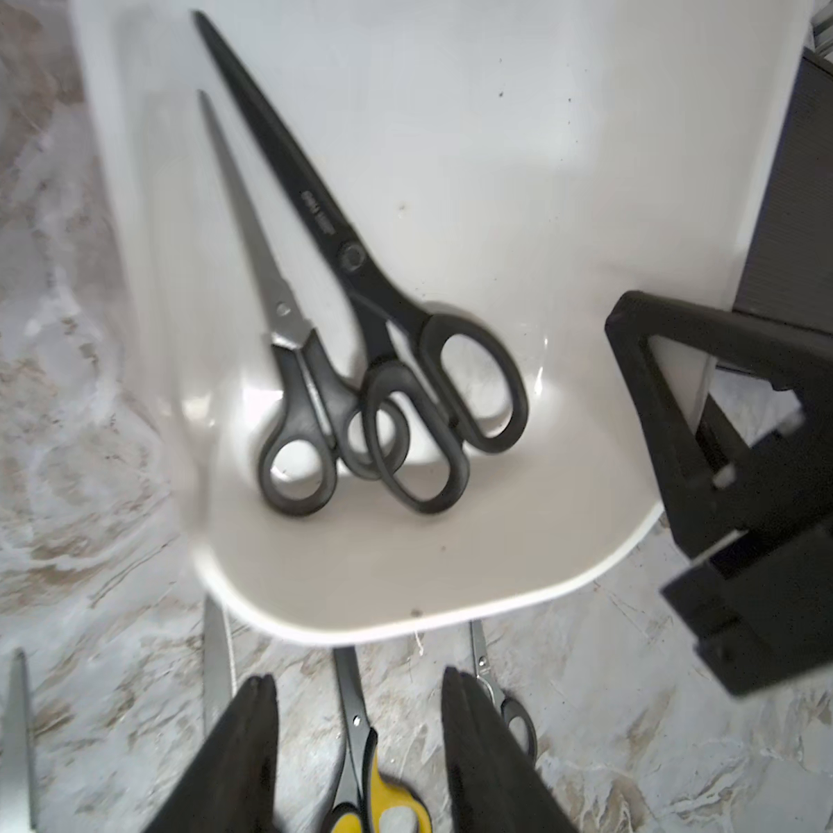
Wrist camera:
fingertip offset to the heaped scissors seen at x=382, y=307	right by 7 mm; up by 44 mm; forward by 129 mm
the black-handled scissors seen at x=298, y=348 separation from fingertips	132 mm
